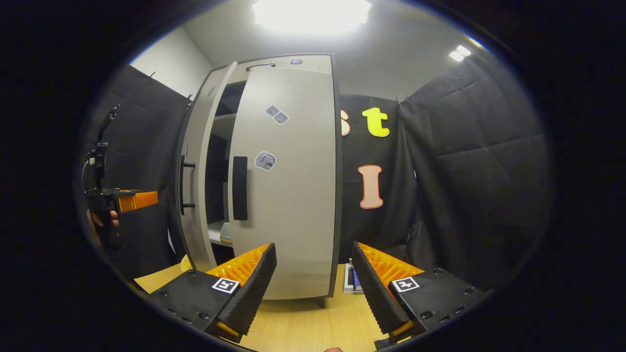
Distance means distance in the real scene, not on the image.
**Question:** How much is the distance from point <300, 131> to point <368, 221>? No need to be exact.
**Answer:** 37in

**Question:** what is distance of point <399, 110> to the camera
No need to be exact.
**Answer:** 43in

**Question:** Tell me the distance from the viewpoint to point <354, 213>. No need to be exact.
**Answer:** 42in

